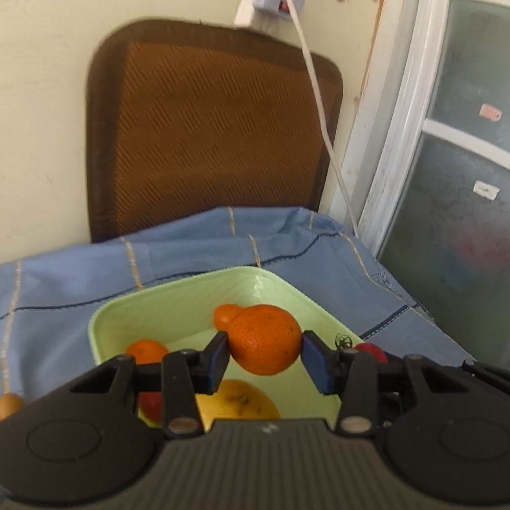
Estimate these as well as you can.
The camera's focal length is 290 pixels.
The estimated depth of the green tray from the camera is 7.8 inches.
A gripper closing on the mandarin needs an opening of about 1.5 inches.
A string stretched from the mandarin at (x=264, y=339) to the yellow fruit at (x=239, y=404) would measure 1.6 inches.
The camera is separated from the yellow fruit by 5.6 inches.
